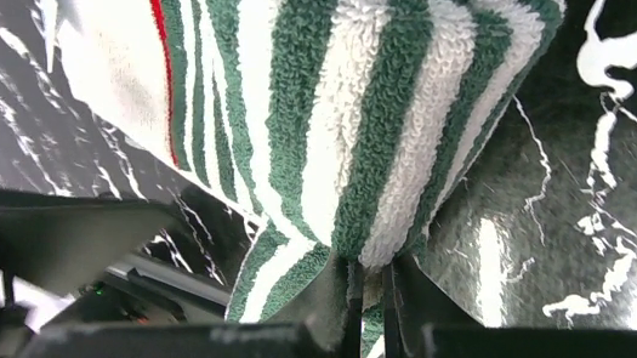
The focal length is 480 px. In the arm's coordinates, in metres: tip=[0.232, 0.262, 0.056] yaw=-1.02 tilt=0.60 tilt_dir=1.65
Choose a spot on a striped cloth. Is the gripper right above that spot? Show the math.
Striped cloth: at (354, 29)
Where the gripper would land: (439, 169)
Error right in the picture ≈ 0.017 m (measured parallel to the ground, though from here the point appears left of the landing spot)
Error up in the picture ≈ 0.077 m
Picture right, in the arm's axes = (cos(yaw), sin(yaw)) = (cos(-1.02), sin(-1.02)) = (0.523, -0.852)
Picture up, in the arm's axes = (-sin(yaw), cos(yaw)) = (0.852, 0.523)
Move = error right × picture right + error up × picture up = 0.017 × (0.523, -0.852) + 0.077 × (0.852, 0.523) = (0.074, 0.026) m
New position = tip + move = (0.232, 0.262) + (0.074, 0.026) = (0.306, 0.288) m
Distance to move = √(0.074² + 0.026²) = 0.078 m
Lined up (within 0.02 m)? 0.078 ≥ 0.02, so no
